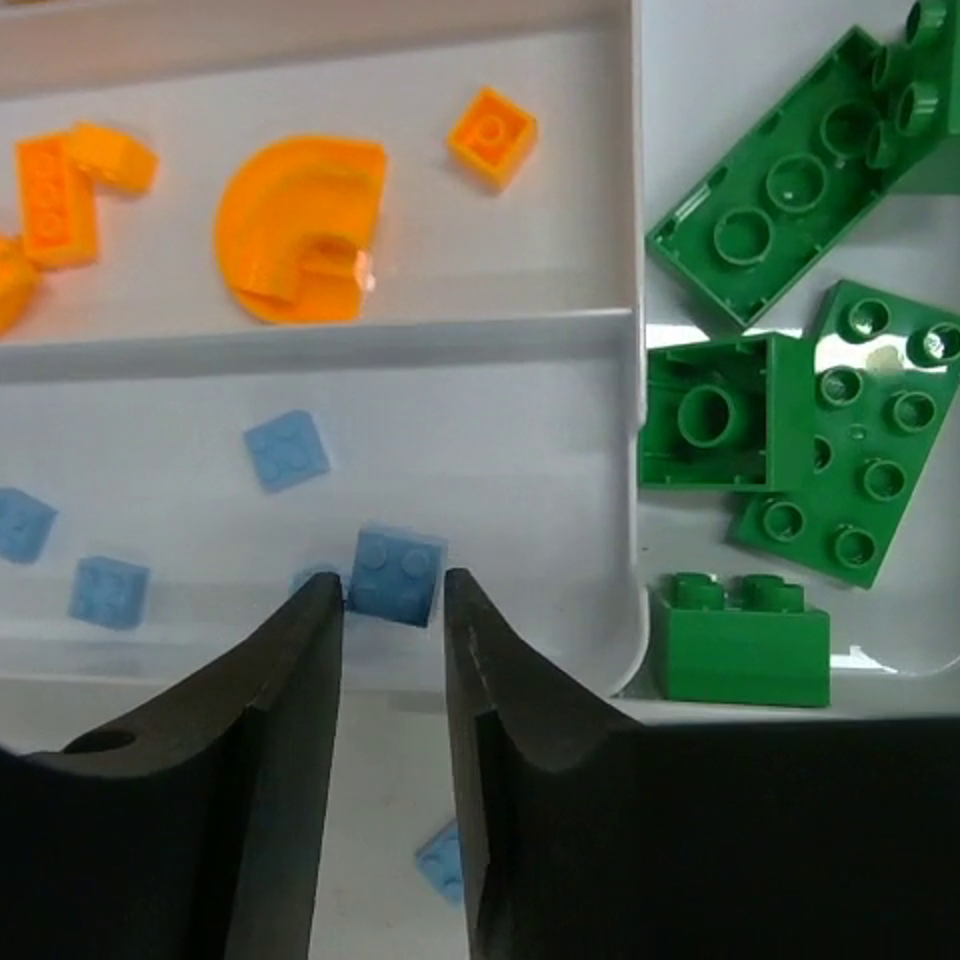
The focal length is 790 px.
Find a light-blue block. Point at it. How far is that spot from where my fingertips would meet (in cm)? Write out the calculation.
Where the fingertips would meet: at (392, 588), depth ≈ 14.9 cm
Light-blue block: at (399, 575), depth ≈ 15.1 cm
Forward = object depth - fingertip depth = 15.1 - 14.9 = 0.2 cm
Right of the fingertips ≈ 0.1 cm
Down from the fingertips ≈ -0.2 cm
Straight-line distance = √(forward² + right² + down²) = √(0.2² + 0.1² + (-0.2)²) = 0.3 cm
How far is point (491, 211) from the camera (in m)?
0.197
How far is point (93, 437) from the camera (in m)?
0.219
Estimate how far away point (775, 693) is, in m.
0.157
